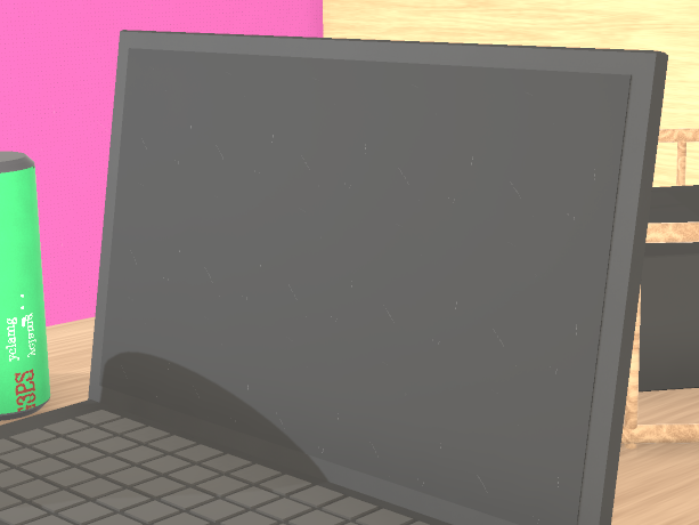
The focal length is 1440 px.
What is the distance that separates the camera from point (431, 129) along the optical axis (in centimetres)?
57.4

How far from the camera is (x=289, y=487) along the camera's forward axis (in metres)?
0.604

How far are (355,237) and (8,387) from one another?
230 millimetres

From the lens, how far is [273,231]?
63.7 cm

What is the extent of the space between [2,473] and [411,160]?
0.743ft

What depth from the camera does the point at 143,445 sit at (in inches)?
25.90

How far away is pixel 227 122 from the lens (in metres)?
0.658

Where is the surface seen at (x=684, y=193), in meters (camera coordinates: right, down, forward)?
(0.215, -0.044, 0.928)

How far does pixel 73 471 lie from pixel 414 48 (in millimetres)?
236

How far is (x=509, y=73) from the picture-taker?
547 mm

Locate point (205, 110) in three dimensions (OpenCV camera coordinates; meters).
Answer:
(-0.067, -0.071, 0.668)

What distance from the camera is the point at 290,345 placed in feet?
2.063

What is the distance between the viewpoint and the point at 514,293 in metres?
0.545

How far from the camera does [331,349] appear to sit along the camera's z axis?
2.007 ft

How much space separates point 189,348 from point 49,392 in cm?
12.0

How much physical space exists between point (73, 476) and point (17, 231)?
6.05 inches

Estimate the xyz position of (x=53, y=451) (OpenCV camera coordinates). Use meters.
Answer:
(-0.135, 0.086, 0.652)
